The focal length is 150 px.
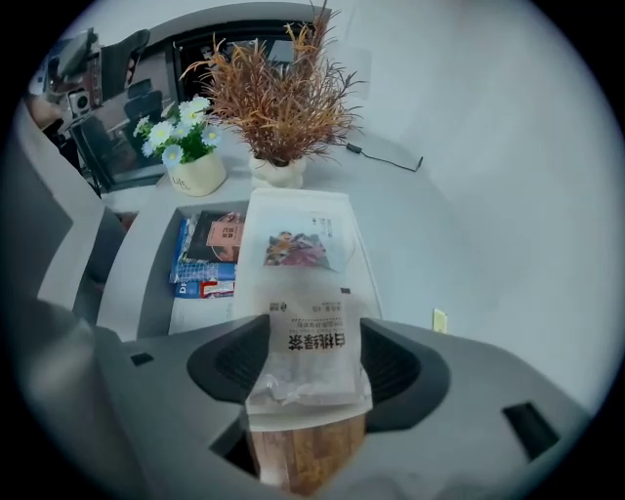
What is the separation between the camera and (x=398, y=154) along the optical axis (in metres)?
0.606

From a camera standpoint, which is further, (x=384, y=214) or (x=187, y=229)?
(x=384, y=214)

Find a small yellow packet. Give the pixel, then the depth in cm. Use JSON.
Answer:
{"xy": [440, 319], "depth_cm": 19.4}

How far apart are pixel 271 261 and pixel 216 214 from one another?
0.125m

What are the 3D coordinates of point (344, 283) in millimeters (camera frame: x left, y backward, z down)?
(-28, -135, 34)

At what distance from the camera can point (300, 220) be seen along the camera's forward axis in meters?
0.164

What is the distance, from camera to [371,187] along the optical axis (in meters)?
0.373

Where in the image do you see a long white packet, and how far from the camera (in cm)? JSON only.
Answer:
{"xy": [299, 284], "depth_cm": 12.7}

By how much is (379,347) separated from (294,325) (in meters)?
0.065

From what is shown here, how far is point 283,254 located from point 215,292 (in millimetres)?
103

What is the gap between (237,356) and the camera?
57mm

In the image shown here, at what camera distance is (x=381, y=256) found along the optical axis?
248 millimetres

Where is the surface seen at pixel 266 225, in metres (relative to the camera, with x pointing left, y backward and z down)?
(0.052, -0.155, -0.024)

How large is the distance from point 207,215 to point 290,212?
12.1 centimetres

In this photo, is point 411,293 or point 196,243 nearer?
point 196,243

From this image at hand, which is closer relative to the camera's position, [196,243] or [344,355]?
[344,355]

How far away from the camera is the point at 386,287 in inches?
8.48

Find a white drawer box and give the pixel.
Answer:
(146, 284)

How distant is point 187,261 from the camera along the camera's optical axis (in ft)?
0.495

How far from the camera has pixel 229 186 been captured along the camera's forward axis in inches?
10.96
